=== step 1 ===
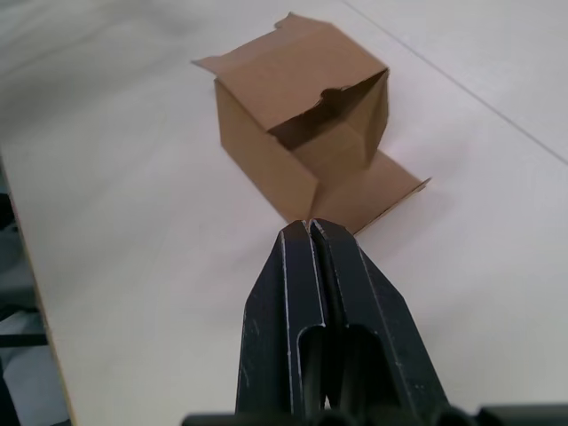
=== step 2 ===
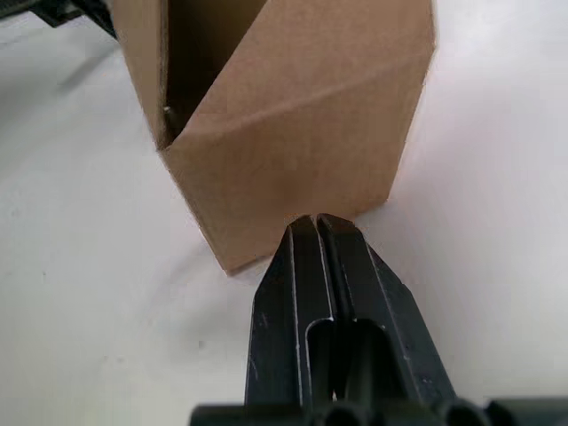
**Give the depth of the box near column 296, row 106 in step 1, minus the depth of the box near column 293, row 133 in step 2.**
5.3 inches.

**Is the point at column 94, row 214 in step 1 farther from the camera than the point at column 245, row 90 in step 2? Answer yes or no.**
Yes.

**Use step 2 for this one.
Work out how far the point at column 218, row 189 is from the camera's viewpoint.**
Roughly 3.1 inches.

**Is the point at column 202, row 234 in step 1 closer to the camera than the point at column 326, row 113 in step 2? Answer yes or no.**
No.

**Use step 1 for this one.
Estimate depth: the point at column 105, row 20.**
Roughly 15.1 inches.

